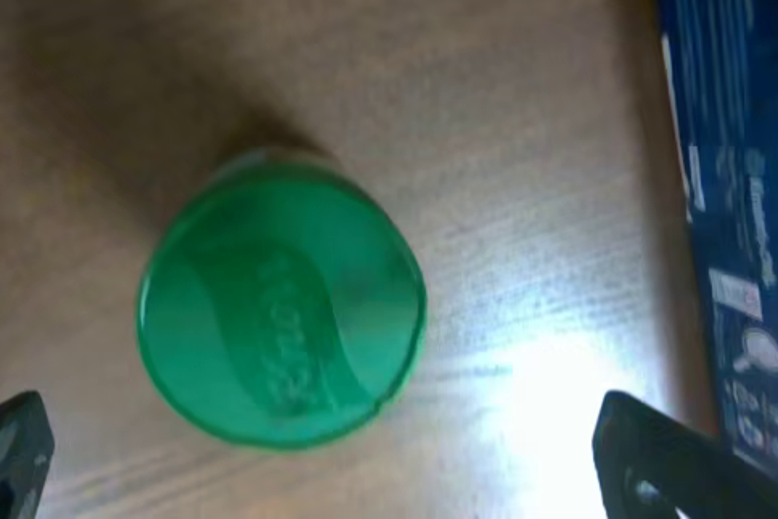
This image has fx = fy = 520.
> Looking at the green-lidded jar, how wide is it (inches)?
2.5 in.
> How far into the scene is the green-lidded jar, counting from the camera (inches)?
4.5 in.
